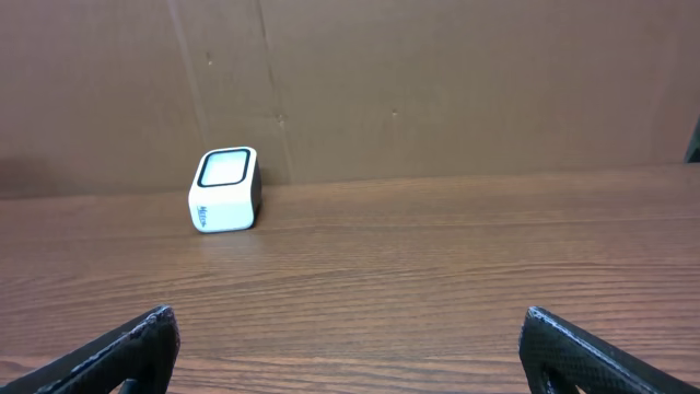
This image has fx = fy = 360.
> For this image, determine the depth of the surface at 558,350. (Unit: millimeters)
78
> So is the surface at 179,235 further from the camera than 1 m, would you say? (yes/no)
No.
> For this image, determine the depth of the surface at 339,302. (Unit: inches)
14.2
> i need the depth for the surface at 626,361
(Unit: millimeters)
64
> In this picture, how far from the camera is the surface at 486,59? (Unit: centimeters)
54.1
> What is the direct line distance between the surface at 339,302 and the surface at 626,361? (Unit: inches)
12.3
